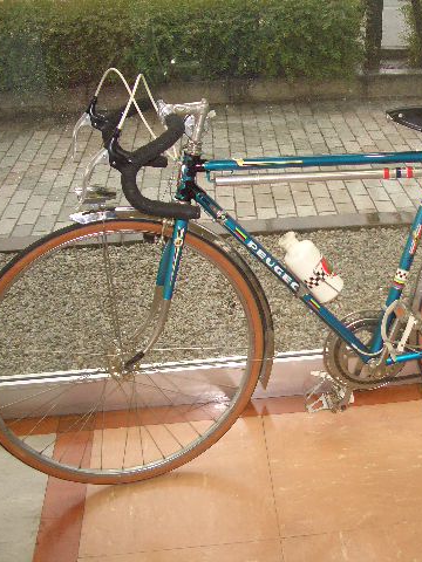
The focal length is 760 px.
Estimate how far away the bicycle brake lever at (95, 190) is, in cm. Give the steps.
Edges: (101, 149), (101, 203)
Actual size ≈ 10.1 cm
Size in the image = 203 - 149 = 54 px
Depth = focal length * actual size / size in the image = 760 * 10.1 / 54 = 142.1 cm
